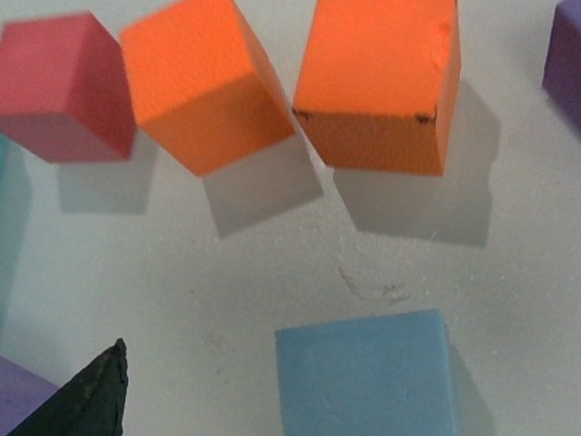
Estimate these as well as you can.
Input: Suppose a laser rangefinder on the camera measures both. Which reflection returns sooner, the block at (364, 383) or the pink cube at (57, 96)?
Output: the block
Input: At a constant speed, which of the pink cube at (57, 96) or the block at (364, 383) would the camera reach later if heading straight for it?
Output: the pink cube
Input: If the arm must grab whichever item is horizontally nearer the right edge of the image, which does it take, the pink cube at (57, 96) or the block at (364, 383)?
Output: the block
Input: To keep clear of the pink cube at (57, 96), which way should the gripper head, left or right, from the camera's view?
Output: right
